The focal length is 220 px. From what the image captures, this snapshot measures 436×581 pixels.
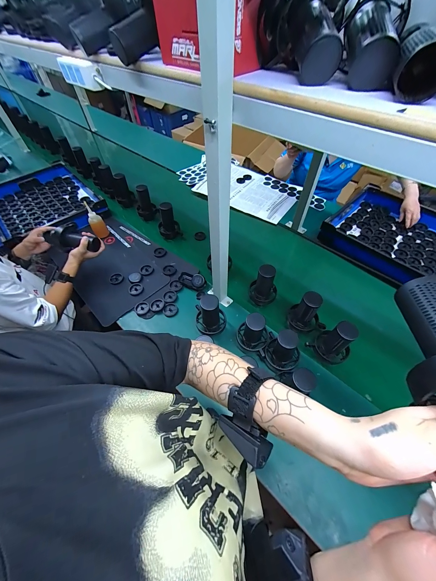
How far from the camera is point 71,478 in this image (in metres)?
0.155

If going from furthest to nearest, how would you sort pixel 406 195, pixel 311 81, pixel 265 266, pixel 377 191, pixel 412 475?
pixel 377 191 → pixel 406 195 → pixel 265 266 → pixel 311 81 → pixel 412 475

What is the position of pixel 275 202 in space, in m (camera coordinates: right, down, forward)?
(0.316, -0.485, 1.211)

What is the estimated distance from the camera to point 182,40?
381 millimetres

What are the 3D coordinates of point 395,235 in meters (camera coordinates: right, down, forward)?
(0.816, -0.255, 1.017)

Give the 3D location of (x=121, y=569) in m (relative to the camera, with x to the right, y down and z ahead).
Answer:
(-0.063, 0.181, 0.143)

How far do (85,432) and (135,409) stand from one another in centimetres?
4.9

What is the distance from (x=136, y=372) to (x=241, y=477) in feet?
0.699

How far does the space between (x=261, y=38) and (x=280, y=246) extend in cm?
83.1

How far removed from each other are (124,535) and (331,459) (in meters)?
0.172

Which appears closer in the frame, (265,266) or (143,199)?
(265,266)

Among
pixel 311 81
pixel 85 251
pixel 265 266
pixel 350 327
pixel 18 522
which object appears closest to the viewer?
pixel 18 522

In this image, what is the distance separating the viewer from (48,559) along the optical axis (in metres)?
0.125

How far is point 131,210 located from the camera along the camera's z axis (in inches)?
45.99

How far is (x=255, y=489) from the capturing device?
0.366m

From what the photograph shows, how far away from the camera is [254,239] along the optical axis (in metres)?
1.199

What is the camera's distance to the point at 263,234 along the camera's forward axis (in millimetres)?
1159

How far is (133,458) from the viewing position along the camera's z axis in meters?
0.200

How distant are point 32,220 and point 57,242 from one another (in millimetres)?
530

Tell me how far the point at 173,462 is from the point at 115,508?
7.4cm

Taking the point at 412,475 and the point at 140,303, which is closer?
the point at 412,475

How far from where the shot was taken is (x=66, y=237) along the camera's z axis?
803 mm
